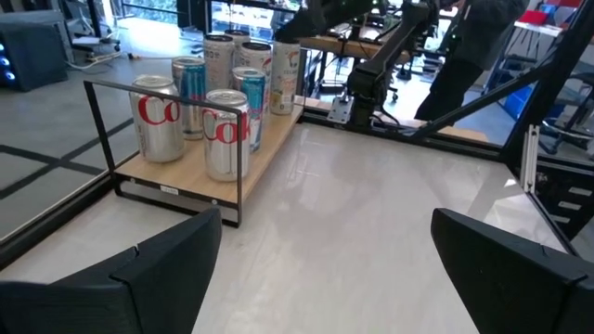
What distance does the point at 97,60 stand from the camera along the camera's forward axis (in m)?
3.113

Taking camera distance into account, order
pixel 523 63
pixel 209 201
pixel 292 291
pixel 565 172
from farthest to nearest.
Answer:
1. pixel 523 63
2. pixel 565 172
3. pixel 209 201
4. pixel 292 291

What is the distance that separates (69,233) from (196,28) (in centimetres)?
399.0

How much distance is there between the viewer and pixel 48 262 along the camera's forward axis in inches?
13.82

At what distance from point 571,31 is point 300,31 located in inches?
20.33

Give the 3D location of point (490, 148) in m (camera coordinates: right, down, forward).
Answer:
(0.472, -0.053, 0.740)

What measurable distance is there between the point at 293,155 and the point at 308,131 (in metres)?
0.126

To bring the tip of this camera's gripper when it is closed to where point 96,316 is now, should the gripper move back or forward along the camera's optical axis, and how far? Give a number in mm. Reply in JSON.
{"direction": "back", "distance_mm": 59}

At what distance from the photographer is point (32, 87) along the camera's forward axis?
8.238 feet

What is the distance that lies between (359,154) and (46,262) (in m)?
0.557

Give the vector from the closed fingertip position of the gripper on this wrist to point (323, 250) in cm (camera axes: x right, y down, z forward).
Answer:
(2.3, 9.6, 31.8)

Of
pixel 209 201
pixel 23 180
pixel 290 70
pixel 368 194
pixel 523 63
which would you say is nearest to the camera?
pixel 209 201

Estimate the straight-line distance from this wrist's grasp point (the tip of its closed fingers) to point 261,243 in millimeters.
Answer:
329

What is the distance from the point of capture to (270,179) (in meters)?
0.550

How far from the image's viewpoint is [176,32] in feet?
12.886

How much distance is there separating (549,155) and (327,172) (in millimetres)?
594

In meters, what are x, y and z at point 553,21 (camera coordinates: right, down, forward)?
(2.663, -1.557, 3.126)

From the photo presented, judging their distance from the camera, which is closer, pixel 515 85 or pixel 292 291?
pixel 292 291

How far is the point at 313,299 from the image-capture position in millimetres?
368

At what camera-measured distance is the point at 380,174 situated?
610 millimetres

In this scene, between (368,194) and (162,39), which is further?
(162,39)

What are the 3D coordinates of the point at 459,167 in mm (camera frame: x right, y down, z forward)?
(362, -6, 678)

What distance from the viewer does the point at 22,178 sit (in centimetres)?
164.2

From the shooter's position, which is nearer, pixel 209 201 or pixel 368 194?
pixel 209 201

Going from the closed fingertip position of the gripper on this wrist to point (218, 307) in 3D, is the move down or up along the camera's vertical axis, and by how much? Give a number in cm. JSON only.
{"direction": "down", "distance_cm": 13.8}

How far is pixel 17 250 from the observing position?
1.139ft

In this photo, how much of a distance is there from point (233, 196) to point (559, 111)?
4038 mm
